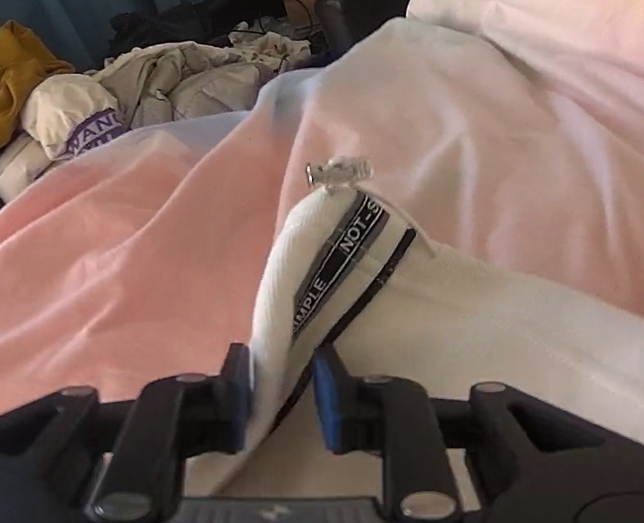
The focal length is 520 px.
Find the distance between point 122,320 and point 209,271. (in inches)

1.8 in

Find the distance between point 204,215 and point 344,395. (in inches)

6.9 in

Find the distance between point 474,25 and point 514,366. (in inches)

13.8 in

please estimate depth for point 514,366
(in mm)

141 mm

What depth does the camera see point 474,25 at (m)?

0.397 m

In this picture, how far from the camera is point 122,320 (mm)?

219 mm

